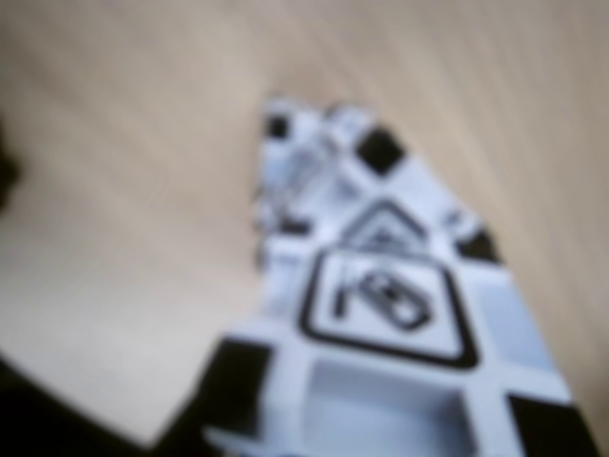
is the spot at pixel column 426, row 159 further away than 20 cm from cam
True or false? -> False
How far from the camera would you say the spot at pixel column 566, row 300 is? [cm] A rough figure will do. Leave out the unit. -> 19
